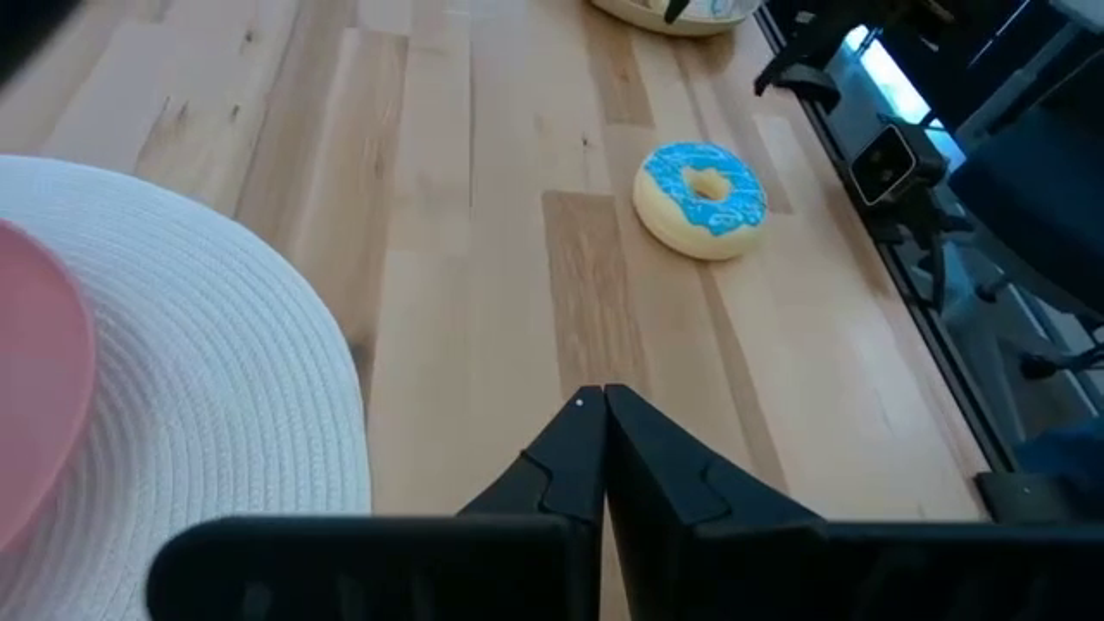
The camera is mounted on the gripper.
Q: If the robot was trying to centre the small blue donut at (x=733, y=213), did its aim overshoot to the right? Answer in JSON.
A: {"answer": "no"}
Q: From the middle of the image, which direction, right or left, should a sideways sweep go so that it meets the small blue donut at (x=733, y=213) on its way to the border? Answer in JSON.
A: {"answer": "right"}
